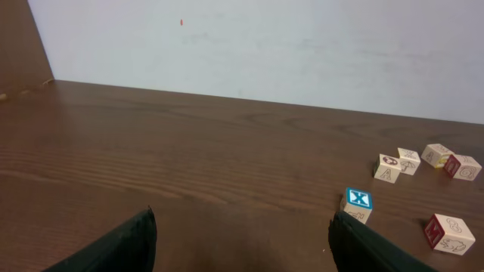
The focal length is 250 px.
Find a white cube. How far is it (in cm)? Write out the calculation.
Position in the image: (435, 154)
Edge pixels: (430, 163), (442, 146)
Size in pixels = √((442 - 430)² + (163 - 146)²) = 21 px
Real size ≈ 3.6 cm
Distance = focal length · real size / size in pixels = 250 · 3.6 / 21 = 42.9 cm
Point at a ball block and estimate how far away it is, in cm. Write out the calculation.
Position in the image: (409, 156)
Edge pixels: (408, 150), (411, 174)
Size in pixels = √((411 - 408)² + (174 - 150)²) = 24 px
Real size ≈ 4.0 cm
Distance = focal length · real size / size in pixels = 250 · 4.0 / 24 = 41.7 cm
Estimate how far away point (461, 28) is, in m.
0.487
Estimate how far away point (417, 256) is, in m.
0.272
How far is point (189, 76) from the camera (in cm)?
59.8
